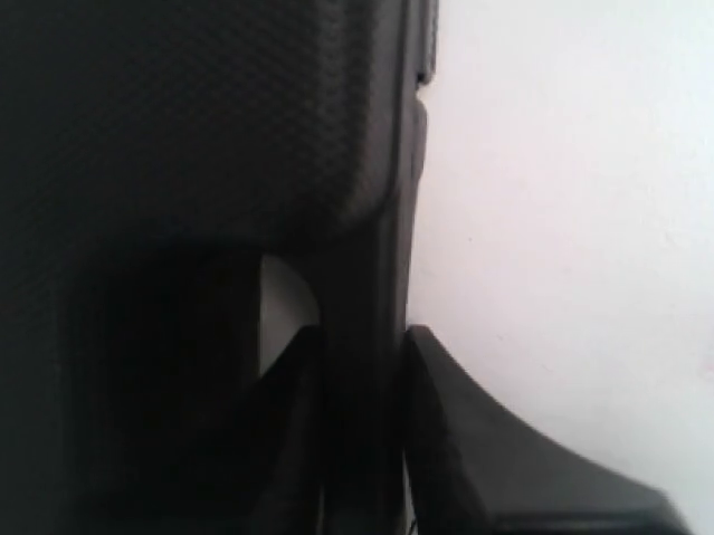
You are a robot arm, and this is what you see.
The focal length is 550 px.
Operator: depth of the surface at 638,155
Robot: Its depth is about 10.9 centimeters.
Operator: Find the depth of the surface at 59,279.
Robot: Its depth is about 8.3 centimeters.
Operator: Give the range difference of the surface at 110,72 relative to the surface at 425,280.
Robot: That's about -5.4 centimeters.
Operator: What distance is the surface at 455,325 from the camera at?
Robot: Estimated at 12.6 centimeters.
